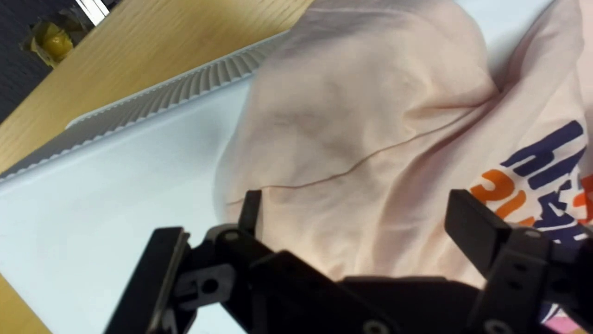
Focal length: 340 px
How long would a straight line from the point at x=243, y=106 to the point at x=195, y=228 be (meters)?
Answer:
0.082m.
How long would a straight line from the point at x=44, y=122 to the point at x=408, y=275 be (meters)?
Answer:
0.334m.
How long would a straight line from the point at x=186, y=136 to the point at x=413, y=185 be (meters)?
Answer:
0.134m.
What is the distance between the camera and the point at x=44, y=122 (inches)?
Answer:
12.2in.
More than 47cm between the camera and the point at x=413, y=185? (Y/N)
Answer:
N.
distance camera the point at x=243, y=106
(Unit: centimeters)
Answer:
18.3cm.
